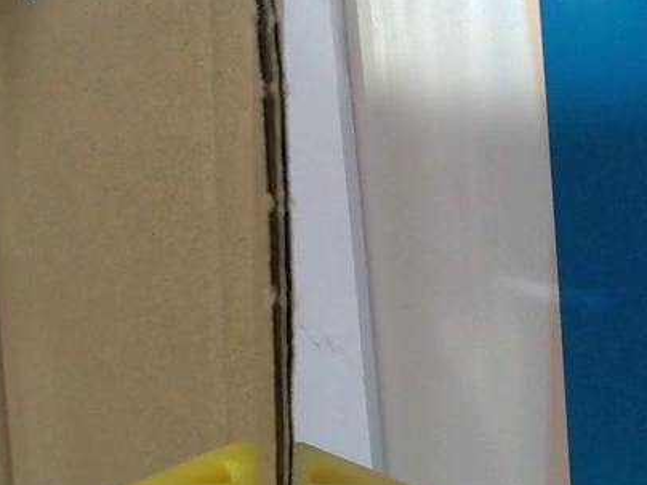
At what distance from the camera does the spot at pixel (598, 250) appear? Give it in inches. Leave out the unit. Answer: 15.1
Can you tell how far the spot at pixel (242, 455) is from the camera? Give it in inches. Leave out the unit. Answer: 3.3
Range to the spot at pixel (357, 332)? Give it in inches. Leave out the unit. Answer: 17.8
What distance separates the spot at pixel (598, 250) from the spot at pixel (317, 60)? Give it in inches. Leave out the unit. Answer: 8.4
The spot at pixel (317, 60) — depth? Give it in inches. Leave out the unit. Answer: 16.8
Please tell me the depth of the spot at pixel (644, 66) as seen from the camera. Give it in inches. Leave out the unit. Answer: 14.0
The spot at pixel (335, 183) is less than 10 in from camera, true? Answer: no
